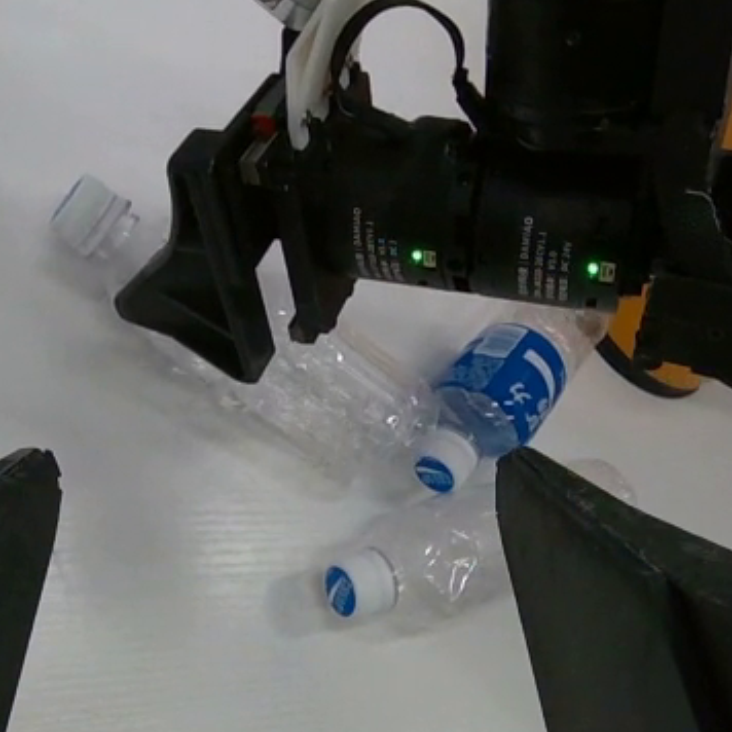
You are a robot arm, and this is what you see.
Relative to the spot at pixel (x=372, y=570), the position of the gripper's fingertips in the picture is higher.
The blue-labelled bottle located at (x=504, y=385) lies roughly 32.1 centimetres from the fingertips.
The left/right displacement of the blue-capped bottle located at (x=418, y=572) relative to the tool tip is 5.8 centimetres right.
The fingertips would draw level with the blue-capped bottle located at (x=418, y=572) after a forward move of 8.9 centimetres.
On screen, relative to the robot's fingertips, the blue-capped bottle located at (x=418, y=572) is lower.
